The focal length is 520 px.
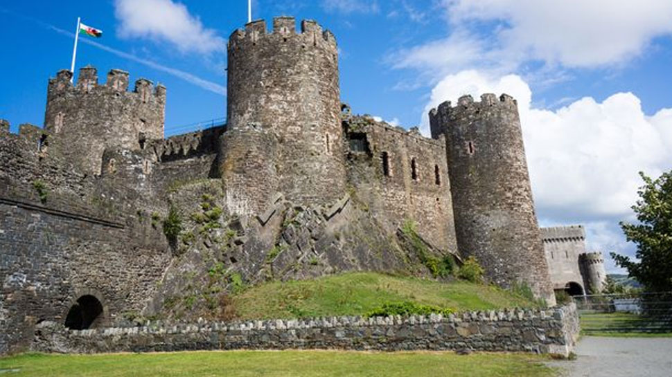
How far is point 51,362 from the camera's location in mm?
14727

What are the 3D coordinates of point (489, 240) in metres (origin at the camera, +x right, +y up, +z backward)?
(10.54, -3.57, -35.78)

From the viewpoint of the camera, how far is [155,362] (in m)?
14.3

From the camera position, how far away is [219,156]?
2741 centimetres

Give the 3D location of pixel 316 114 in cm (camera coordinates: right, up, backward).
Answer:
(-108, 421, -2959)

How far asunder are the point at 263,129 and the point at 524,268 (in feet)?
64.8

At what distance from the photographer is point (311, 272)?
24125mm

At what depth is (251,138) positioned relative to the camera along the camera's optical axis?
26969 mm

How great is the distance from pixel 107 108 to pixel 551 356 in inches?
1221

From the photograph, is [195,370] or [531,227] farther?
[531,227]

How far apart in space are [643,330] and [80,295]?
21979mm

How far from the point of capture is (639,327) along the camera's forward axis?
21312 mm

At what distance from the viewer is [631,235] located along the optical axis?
2406 centimetres

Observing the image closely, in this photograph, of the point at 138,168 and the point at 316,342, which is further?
the point at 138,168

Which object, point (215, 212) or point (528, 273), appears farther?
point (528, 273)

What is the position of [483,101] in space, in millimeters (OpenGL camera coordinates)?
(10756, 6377, -38062)

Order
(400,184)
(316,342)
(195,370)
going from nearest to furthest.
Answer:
(195,370), (316,342), (400,184)

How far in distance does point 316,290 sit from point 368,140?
14585mm

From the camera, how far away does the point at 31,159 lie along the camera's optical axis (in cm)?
1831

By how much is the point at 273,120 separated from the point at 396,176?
32.2 ft

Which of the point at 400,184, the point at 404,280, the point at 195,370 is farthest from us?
the point at 400,184

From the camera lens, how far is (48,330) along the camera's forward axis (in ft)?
56.4

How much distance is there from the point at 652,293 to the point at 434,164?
1830cm
